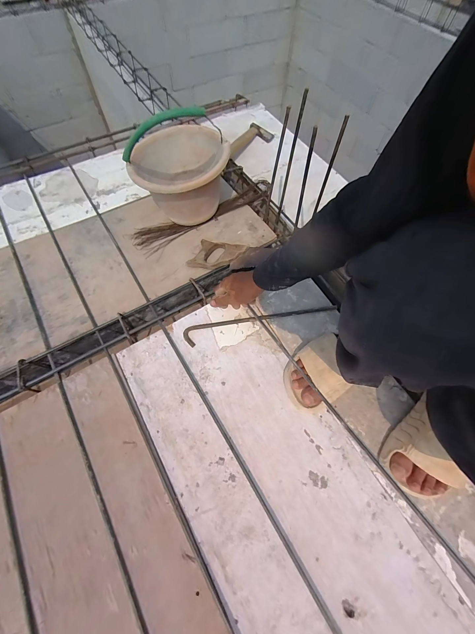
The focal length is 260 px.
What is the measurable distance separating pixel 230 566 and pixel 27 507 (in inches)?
14.06

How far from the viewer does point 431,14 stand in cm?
174.2

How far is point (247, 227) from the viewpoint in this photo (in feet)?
2.489

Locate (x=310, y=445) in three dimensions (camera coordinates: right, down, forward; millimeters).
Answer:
(148, 259, 524)

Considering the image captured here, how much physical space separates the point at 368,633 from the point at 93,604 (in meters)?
0.430

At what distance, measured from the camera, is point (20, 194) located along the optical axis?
80.1 centimetres

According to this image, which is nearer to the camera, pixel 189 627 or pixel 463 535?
pixel 189 627

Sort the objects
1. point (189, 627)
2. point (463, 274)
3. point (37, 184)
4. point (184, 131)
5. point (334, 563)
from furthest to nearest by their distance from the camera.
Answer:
1. point (37, 184)
2. point (184, 131)
3. point (334, 563)
4. point (189, 627)
5. point (463, 274)

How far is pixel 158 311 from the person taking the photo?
2.335 feet

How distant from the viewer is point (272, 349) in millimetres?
611

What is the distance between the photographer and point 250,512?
0.470 metres

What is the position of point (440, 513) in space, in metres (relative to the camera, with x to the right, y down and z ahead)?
(0.375, 0.363, 0.480)

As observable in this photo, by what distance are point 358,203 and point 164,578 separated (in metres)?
0.625

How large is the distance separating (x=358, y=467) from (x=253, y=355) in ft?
0.991

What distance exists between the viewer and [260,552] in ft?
1.464

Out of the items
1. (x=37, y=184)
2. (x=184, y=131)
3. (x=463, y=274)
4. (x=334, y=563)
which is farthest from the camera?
(x=37, y=184)

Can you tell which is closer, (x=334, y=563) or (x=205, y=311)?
(x=334, y=563)

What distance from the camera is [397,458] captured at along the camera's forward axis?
0.490m

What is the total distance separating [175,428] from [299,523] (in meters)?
0.283

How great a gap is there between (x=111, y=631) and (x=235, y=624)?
18.4cm

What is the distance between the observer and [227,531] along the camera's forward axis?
0.456 metres

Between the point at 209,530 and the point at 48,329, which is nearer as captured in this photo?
the point at 209,530

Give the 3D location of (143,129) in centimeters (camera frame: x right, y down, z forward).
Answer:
(-20.5, -40.8, 56.7)
